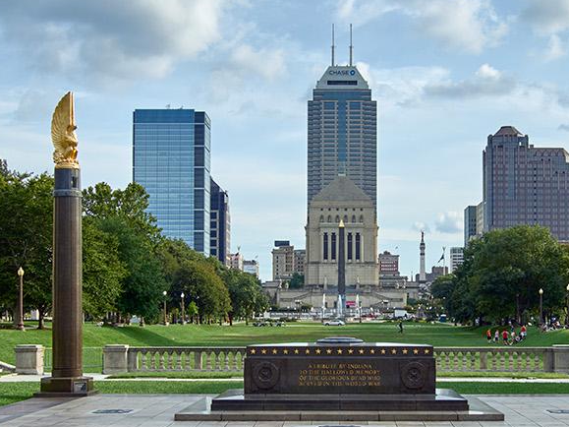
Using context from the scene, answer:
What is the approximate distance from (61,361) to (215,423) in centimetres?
805

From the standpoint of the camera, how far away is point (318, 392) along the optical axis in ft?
73.0

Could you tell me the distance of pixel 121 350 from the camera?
123 feet

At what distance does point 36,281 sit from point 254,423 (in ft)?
185

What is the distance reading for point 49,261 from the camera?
241ft

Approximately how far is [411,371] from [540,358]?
54.3ft

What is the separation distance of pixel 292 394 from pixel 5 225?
5506cm

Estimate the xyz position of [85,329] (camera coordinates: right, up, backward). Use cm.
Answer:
(-1293, -752, -7620)

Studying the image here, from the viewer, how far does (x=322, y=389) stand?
73.1ft

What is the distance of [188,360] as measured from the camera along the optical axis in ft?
127

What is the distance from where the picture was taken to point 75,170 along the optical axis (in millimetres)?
27219

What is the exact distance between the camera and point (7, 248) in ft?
248

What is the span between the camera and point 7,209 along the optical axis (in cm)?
7347

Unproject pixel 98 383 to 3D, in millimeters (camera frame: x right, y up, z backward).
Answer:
(-5173, -4747, -32744)

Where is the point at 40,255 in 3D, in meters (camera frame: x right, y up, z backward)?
(-15.41, -2.65, -74.44)

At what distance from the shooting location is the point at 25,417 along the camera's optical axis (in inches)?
852

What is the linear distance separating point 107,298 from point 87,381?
46273 mm
